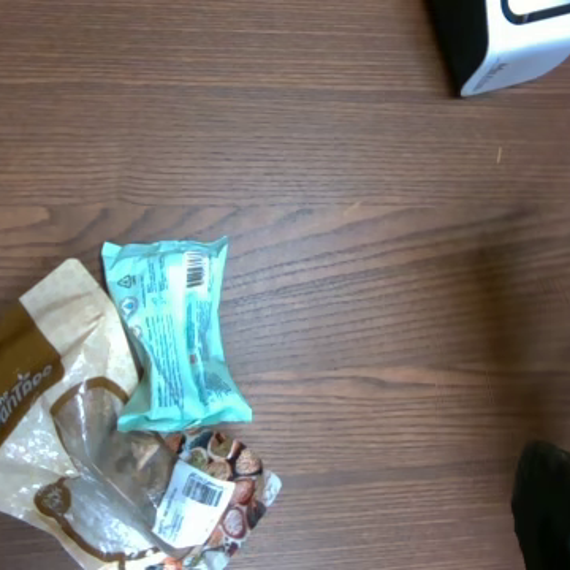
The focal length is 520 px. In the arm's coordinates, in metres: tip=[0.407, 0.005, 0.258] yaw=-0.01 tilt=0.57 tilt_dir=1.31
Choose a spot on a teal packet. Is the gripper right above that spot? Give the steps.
Teal packet: pixel (163, 276)
Spot straight below the gripper: (173, 375)
Error right in the picture: about -0.009 m
Error up in the picture: about 0.063 m
Picture right, in the arm's axes = (cos(yaw), sin(yaw)) = (cos(-0.01), sin(-0.01)) = (1.000, -0.010)
Picture up, in the arm's axes = (-sin(yaw), cos(yaw)) = (0.010, 1.000)
Move = error right * picture right + error up * picture up = -0.009 * (1.000, -0.010) + 0.063 * (0.010, 1.000) = (-0.008, 0.063) m
Goal = tip + move = (0.407, 0.005) + (-0.008, 0.063) = (0.399, 0.068) m
Length of the move = sqrt((-0.008)^2 + 0.063^2) = 0.064 m
Lined up (within 0.02 m)? 0.064 >= 0.02, so no
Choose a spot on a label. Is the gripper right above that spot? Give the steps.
Label: pixel (195, 501)
Spot straight below the gripper: (173, 375)
Error right in the picture: about 0.014 m
Error up in the picture: about -0.073 m
Picture right, in the arm's axes = (cos(yaw), sin(yaw)) = (cos(-0.01), sin(-0.01)) = (1.000, -0.010)
Picture up, in the arm's axes = (-sin(yaw), cos(yaw)) = (0.010, 1.000)
Move = error right * picture right + error up * picture up = 0.014 * (1.000, -0.010) + (-0.073) * (0.010, 1.000) = (0.013, -0.073) m
Goal = tip + move = (0.407, 0.005) + (0.013, -0.073) = (0.420, -0.068) m
Length of the move = sqrt(0.013^2 + (-0.073)^2) = 0.074 m
Lined up (within 0.02 m)? 0.074 >= 0.02, so no
